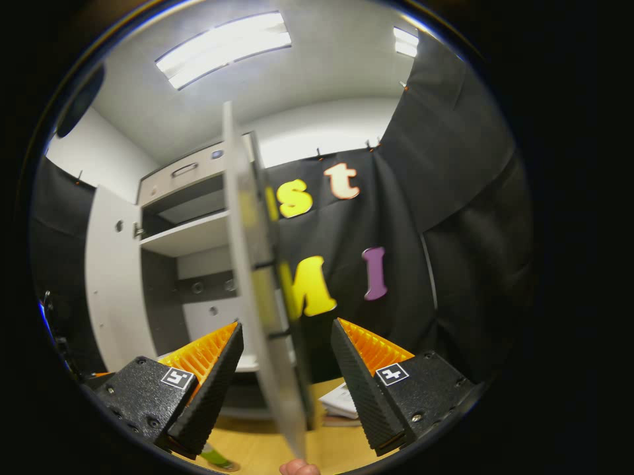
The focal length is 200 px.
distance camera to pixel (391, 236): 1.00 m
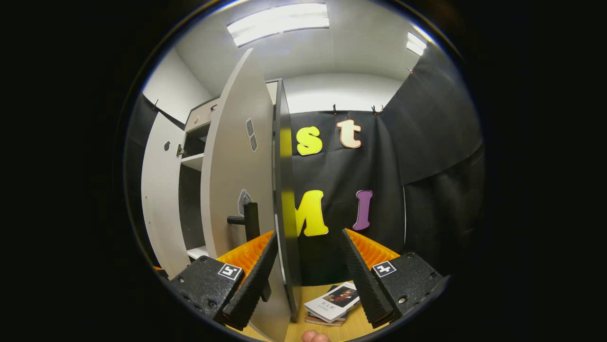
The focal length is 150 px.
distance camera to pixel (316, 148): 0.87 m
